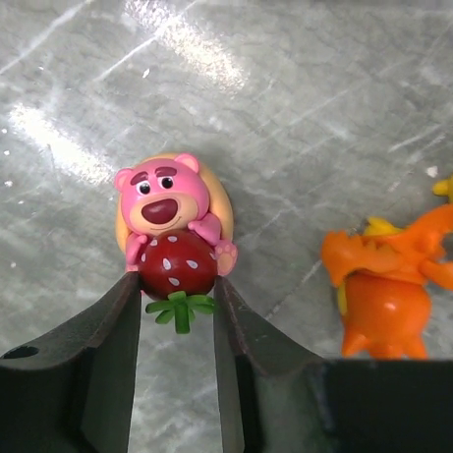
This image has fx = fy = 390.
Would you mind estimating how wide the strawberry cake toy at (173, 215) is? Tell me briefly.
The estimated width of the strawberry cake toy at (173, 215) is 4.8 cm.

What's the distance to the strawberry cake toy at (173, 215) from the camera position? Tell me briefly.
The estimated depth of the strawberry cake toy at (173, 215) from the camera is 15.0 cm.

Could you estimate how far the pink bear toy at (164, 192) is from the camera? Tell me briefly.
The camera sees the pink bear toy at (164, 192) at a depth of 14.9 cm.

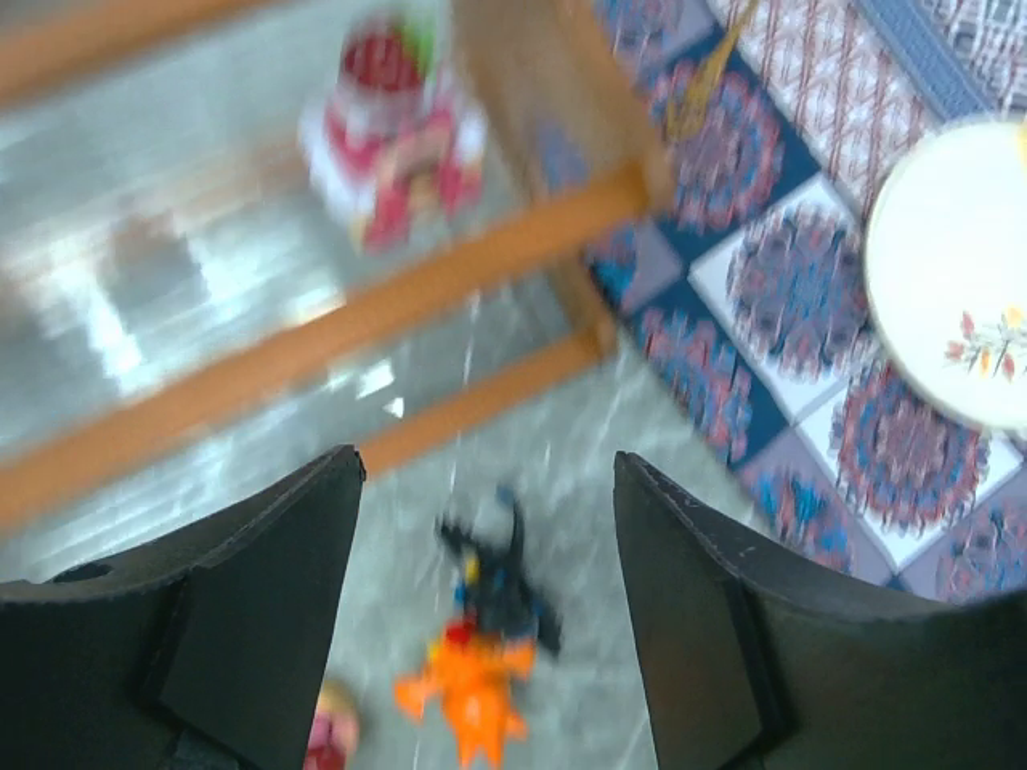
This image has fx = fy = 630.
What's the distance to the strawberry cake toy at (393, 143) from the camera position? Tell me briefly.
The estimated depth of the strawberry cake toy at (393, 143) from the camera is 17.0 cm.

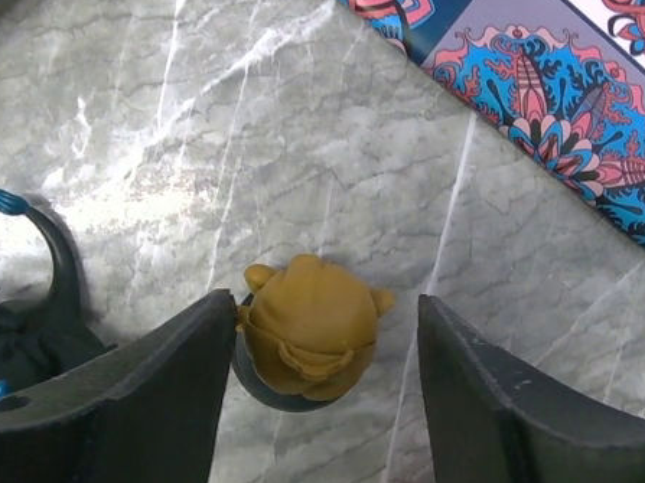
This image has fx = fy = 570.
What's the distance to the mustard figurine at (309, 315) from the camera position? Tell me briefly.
The estimated depth of the mustard figurine at (309, 315) from the camera is 14.4 cm.

